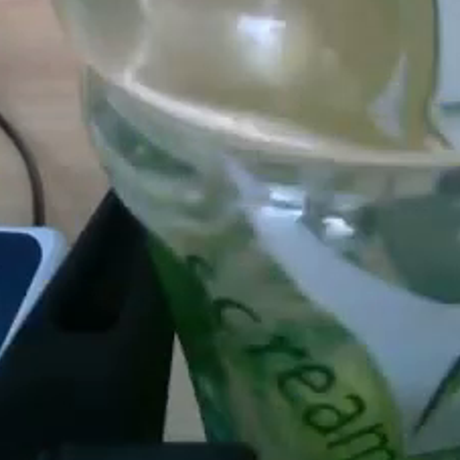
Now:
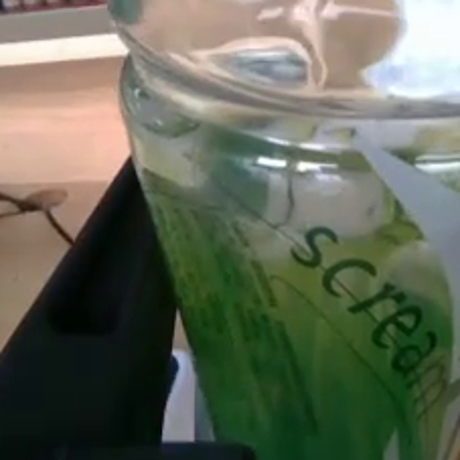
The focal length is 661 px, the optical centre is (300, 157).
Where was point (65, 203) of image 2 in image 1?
out of view
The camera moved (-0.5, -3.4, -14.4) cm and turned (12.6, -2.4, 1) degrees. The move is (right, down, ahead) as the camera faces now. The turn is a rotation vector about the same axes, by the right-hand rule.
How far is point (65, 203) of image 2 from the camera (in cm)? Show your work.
In image 1: out of view, so can't triangulate
Depth by eye ≈ 66.9 cm
